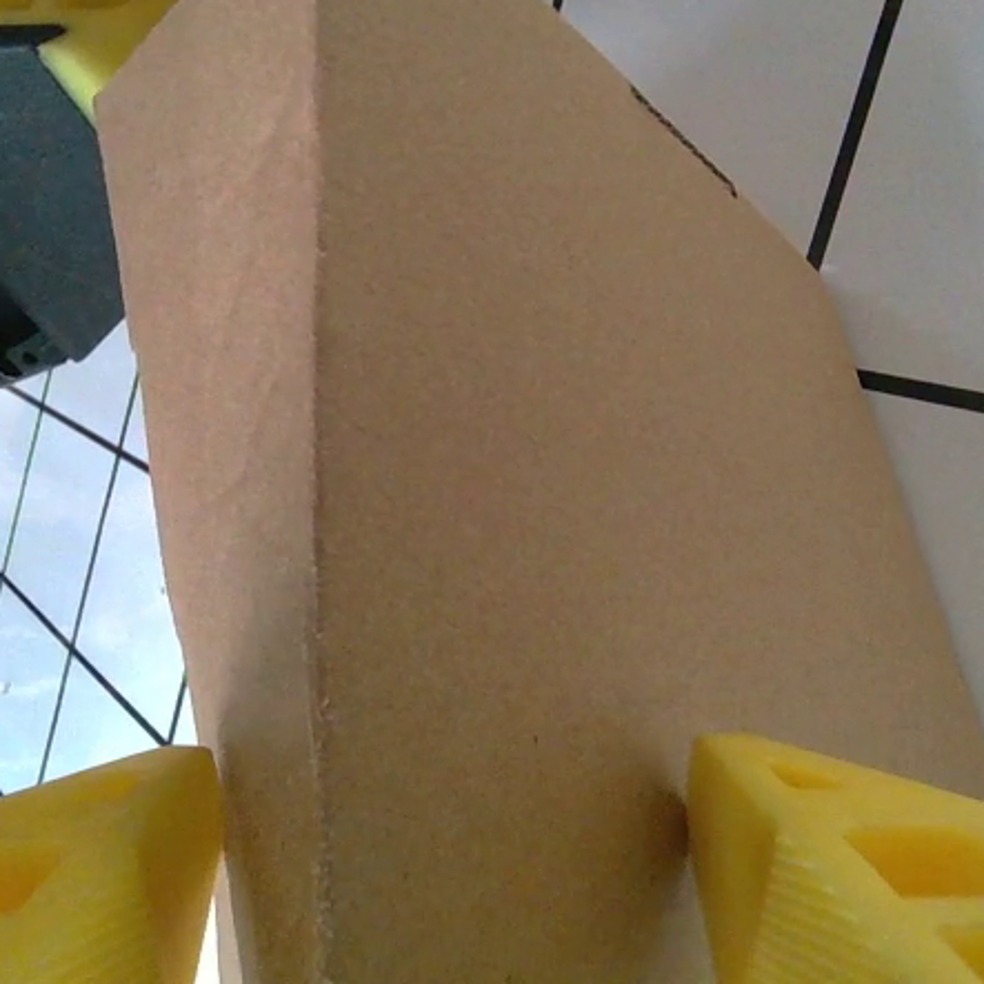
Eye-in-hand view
- Quick one: fingertip distance to the paper box at (498, 476)?
A: 1 centimeter
B: 6 centimeters
C: 2 centimeters
D: 3 centimeters
- D
